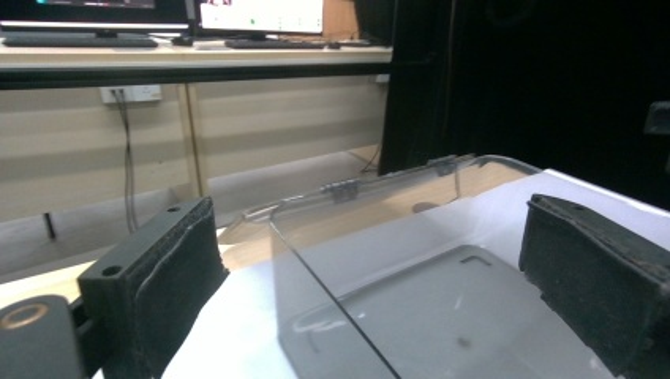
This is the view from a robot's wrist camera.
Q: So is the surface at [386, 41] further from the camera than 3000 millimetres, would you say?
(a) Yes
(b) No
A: (b)
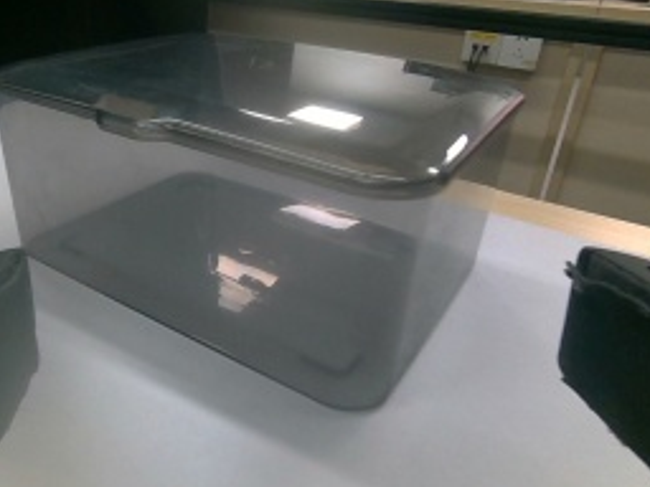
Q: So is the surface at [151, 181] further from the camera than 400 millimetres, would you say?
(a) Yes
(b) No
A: (b)
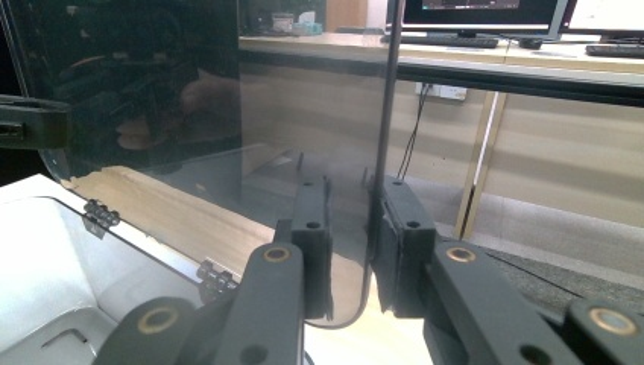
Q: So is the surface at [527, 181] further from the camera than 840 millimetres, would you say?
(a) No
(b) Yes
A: (b)
